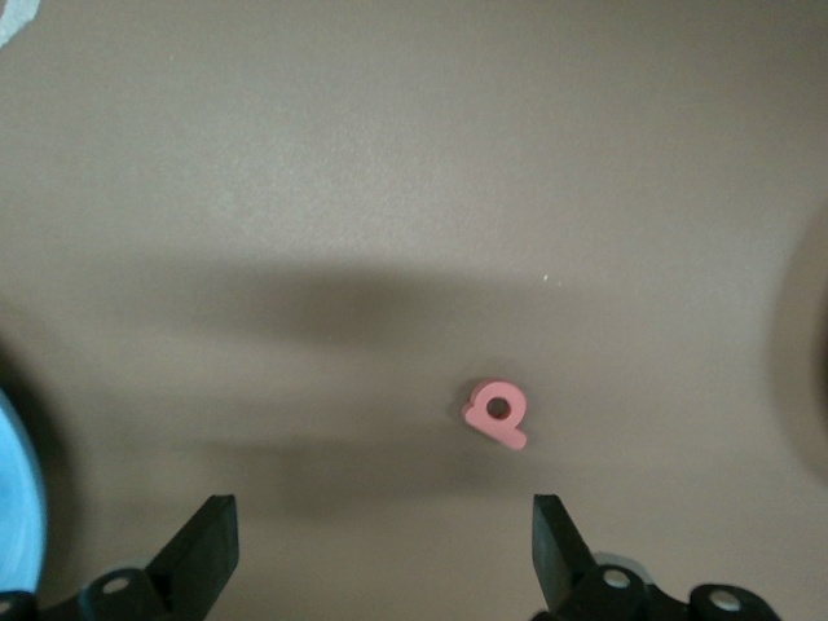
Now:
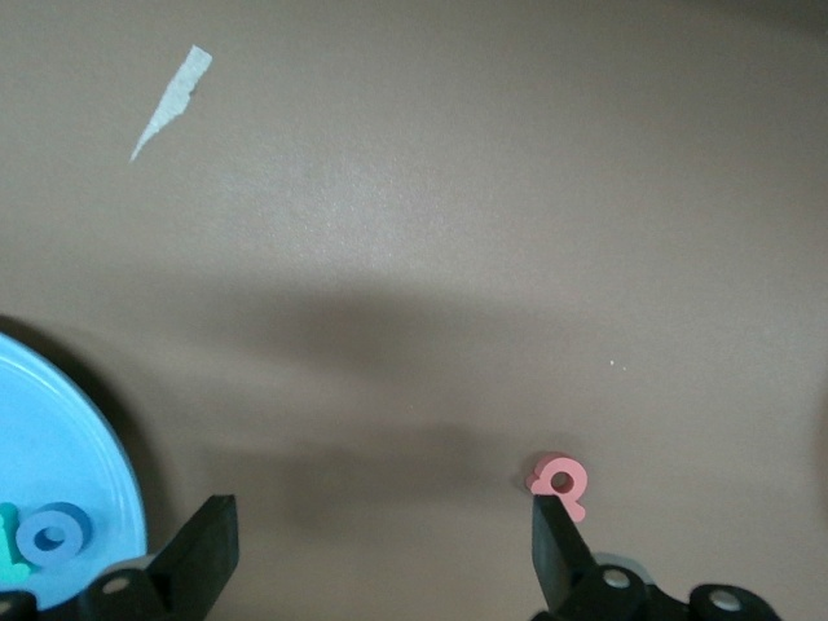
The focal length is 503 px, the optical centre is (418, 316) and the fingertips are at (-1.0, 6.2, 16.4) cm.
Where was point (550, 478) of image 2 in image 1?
[486, 404]
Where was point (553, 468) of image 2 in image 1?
[488, 394]
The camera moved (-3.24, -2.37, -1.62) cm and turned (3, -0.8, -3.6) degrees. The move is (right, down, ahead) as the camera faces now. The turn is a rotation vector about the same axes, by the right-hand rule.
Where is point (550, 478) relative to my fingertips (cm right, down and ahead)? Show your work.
In image 1: (486, 404)
Lens distortion: small
With the camera's turn undone = (486, 404) rotated by (-3, 0.8, 3.6) degrees = (487, 436)
Disparity in x = 487 - 550 = -63 px
Pixels from centre = 487 - 418 = 69 px
Depth = (focal length · move right - pixels from centre · move ahead) / disparity = (503 · (-3.24) - 69 · (-1.62)) / (-63) = (-1629.72 - (-111.78)) / (-63) = -1517.94 / (-63) = 24.1 cm
Right of the camera = (x - centre x) · depth / focal length = (550 - 418) · 24.1 / 503 = 6.3 cm
Down from the camera = (y - centre y) · depth / focal length = (478 - 316) · 24.1 / 503 = 7.8 cm
Offset = (right, down, depth) - fingertips = (6.3, 7.8, 24.1) - (-1.0, 6.2, 16.4) = (7.3, 1.6, 7.7) cm
If I closed now, would that point be between the fingertips? no
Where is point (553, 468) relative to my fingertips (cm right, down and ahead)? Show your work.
In image 1: (488, 394)
Lens distortion: small
With the camera's turn undone = (488, 394) rotated by (-3, 0.8, 3.6) degrees = (490, 426)
Disparity in x = 490 - 553 = -63 px
Pixels from centre = 490 - 418 = 72 px
Depth = (focal length · move right - pixels from centre · move ahead) / disparity = (503 · (-3.24) - 72 · (-1.62)) / (-63) = (-1629.72 - (-116.64)) / (-63) = -1513.08 / (-63) = 24.0 cm
Right of the camera = (x - centre x) · depth / focal length = (553 - 418) · 24.0 / 503 = 6.4 cm
Down from the camera = (y - centre y) · depth / focal length = (468 - 316) · 24.0 / 503 = 7.3 cm
Offset = (right, down, depth) - fingertips = (6.4, 7.3, 24.0) - (-1.0, 6.2, 16.4) = (7.4, 1.1, 7.6) cm
If I closed now, would that point be between the fingertips? no
